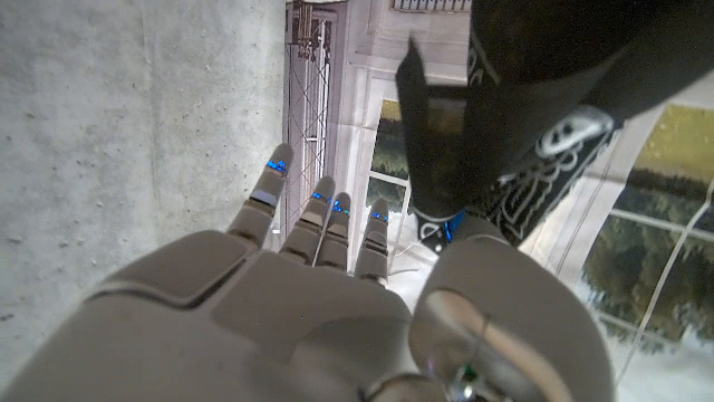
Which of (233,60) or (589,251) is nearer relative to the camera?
(589,251)

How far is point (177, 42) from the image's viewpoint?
15.20 inches

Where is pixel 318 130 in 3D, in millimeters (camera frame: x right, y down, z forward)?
(-85, -146, 493)

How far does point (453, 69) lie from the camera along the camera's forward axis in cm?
38.3

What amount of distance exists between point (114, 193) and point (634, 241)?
73.6 cm

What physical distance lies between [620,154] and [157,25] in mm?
652

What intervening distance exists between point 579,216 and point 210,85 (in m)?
0.630

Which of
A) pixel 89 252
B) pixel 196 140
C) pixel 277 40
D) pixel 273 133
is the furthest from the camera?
pixel 273 133

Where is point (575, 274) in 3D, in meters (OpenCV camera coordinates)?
(0.313, 0.087, 0.363)

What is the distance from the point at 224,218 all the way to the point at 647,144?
735 mm

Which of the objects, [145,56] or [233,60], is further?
[233,60]

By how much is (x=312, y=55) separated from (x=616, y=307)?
0.584m

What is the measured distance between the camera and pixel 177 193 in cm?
46.2

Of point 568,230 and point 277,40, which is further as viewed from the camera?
point 277,40

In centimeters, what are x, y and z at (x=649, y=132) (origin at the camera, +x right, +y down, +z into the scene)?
(35.2, -8.7, 30.3)

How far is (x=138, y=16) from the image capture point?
1.101 ft

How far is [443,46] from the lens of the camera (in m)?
0.381

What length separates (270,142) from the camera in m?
0.639

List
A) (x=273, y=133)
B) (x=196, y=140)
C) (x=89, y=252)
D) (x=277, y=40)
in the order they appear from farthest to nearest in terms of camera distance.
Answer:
(x=273, y=133), (x=277, y=40), (x=196, y=140), (x=89, y=252)

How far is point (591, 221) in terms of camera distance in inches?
13.54

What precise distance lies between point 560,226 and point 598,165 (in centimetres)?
8.6

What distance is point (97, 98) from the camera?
1.065ft

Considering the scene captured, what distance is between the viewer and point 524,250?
38.8cm
